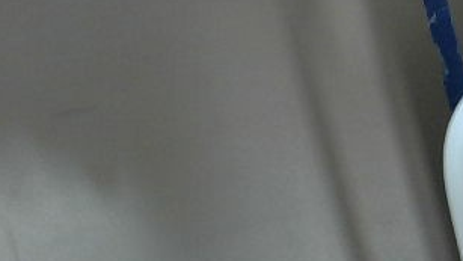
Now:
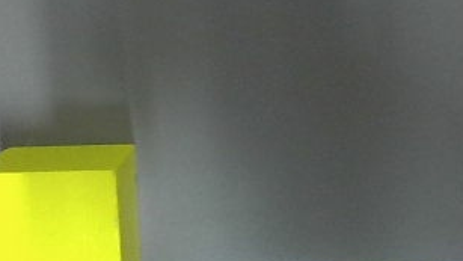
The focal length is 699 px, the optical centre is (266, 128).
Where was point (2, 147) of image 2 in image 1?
out of view
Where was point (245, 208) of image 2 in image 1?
out of view
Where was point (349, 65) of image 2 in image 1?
out of view
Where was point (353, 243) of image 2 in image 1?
out of view
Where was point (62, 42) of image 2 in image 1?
out of view
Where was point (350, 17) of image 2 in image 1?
out of view
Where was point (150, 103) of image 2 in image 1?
out of view
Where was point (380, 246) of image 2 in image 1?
out of view
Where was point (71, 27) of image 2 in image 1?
out of view
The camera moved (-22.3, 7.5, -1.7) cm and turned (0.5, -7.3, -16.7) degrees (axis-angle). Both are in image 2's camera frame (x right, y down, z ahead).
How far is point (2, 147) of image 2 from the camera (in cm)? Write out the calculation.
Same point in image 1: out of view, so can't triangulate
Depth ≈ 27.5 cm
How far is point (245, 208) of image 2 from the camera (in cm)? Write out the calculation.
Same point in image 1: out of view, so can't triangulate
Depth ≈ 28.4 cm
